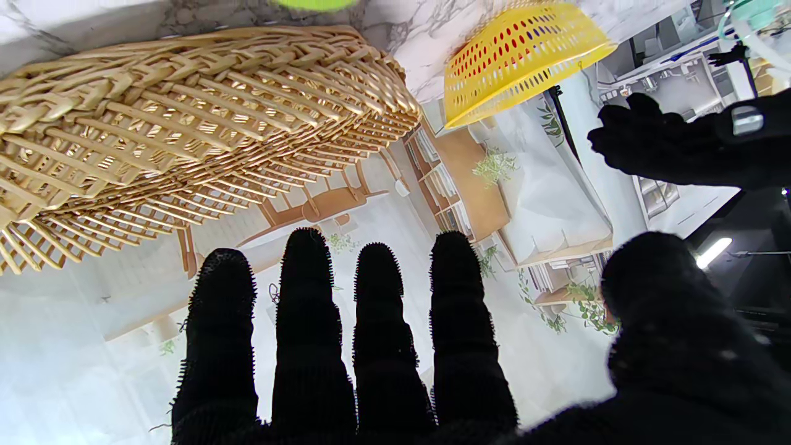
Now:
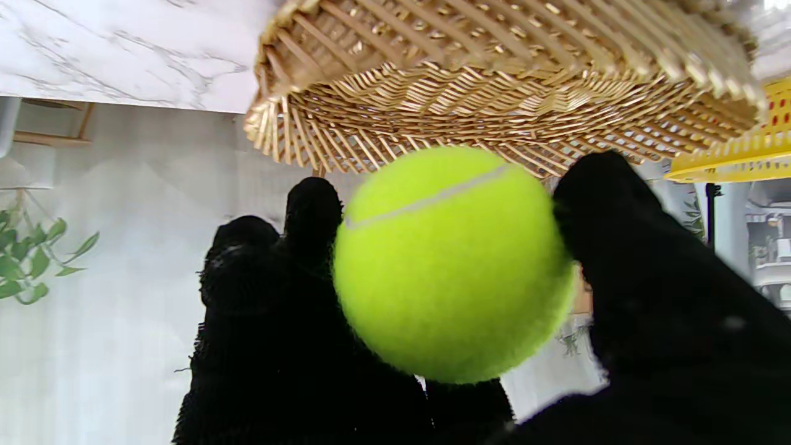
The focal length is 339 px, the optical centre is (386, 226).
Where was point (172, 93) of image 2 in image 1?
out of view
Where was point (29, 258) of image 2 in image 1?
out of view
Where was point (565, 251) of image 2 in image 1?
moved
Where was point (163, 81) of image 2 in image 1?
out of view
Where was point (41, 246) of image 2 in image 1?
out of view
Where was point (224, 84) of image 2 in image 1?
out of view
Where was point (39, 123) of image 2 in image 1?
out of view
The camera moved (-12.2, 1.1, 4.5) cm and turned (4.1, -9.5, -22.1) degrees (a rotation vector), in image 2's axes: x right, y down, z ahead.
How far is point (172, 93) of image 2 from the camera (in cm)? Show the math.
Same point in image 1: out of view, so can't triangulate
Depth ≈ 29.3 cm
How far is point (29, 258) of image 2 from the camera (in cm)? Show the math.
Same point in image 1: out of view, so can't triangulate
Depth ≈ 44.5 cm
